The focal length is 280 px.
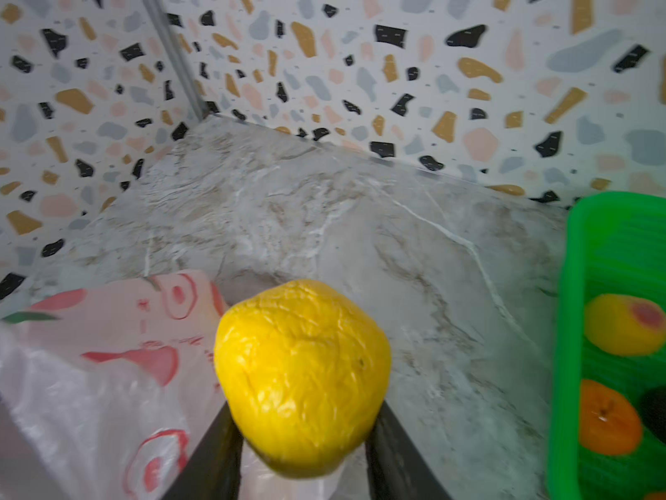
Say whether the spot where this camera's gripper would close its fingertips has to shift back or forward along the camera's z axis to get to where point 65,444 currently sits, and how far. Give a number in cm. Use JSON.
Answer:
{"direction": "forward", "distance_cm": 5.5}

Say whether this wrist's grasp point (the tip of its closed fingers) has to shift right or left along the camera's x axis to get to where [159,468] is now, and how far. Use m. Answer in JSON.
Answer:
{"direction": "left", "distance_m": 0.098}

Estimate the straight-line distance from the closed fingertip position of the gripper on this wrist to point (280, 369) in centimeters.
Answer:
3.4

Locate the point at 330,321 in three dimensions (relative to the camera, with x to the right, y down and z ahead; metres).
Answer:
(-0.001, 0.019, 0.079)

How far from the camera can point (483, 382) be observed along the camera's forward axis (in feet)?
1.182

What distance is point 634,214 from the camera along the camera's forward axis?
0.375m

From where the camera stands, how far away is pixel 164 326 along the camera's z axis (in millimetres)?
236

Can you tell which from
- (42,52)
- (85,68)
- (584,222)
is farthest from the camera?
(85,68)

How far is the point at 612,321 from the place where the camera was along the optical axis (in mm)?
335

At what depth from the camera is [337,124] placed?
23.84 inches

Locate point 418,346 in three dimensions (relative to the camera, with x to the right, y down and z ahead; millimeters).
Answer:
(111, 120, 386)

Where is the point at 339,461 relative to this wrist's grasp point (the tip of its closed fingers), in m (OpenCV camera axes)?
(0.012, 0.000, -0.024)

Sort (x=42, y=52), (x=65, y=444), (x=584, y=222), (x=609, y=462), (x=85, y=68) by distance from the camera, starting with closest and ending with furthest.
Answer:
(x=65, y=444)
(x=609, y=462)
(x=584, y=222)
(x=42, y=52)
(x=85, y=68)

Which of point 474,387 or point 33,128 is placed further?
point 33,128

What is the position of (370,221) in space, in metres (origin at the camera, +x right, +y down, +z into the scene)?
(0.063, -0.048, 0.502)

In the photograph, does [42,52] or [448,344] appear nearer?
[448,344]

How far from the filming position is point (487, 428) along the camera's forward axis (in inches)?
13.20

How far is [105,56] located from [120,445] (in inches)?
27.77

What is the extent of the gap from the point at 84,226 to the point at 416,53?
76.4 centimetres

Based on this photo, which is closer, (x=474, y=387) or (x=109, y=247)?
(x=474, y=387)

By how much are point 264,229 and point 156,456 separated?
0.377 meters

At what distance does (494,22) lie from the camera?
38.2 centimetres

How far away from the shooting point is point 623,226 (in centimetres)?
38.8

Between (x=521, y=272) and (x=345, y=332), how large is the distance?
17.59 inches

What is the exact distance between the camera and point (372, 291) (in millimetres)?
432

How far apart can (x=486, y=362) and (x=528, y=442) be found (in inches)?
3.16

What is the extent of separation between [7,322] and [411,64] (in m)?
0.548
